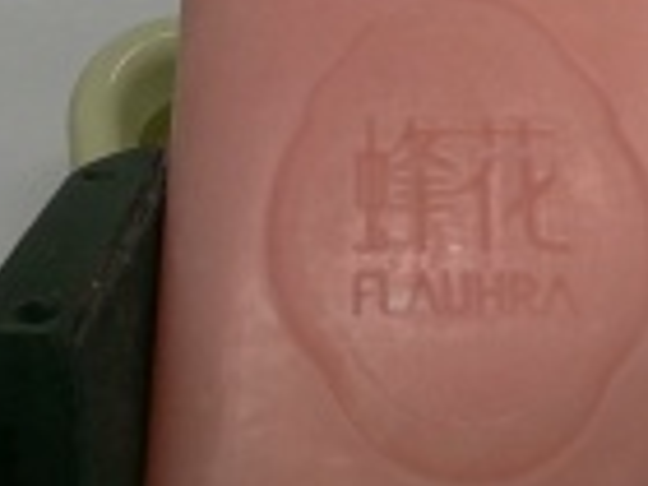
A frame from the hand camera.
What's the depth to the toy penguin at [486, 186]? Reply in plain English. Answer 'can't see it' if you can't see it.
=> can't see it
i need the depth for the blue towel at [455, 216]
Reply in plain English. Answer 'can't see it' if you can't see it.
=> can't see it
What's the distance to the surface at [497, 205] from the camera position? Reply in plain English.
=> The surface at [497, 205] sits about 7.4 cm away.
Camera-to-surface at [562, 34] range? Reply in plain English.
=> About 7.9 cm.
